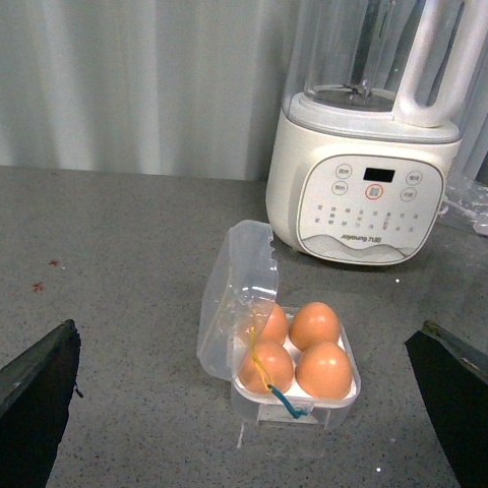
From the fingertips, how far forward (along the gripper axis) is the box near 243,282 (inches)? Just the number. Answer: 4.9
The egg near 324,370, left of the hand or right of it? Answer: right
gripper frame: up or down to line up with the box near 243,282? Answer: down
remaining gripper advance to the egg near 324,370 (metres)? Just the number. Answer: 0.139
